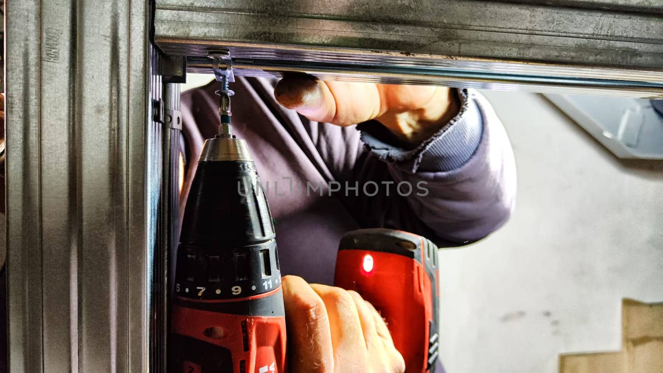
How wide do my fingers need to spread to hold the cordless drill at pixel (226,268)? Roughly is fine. Roughly 0.07 m.
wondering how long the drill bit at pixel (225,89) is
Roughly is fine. Roughly 0.06 m.
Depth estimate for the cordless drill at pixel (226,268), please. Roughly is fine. Roughly 0.27 m.
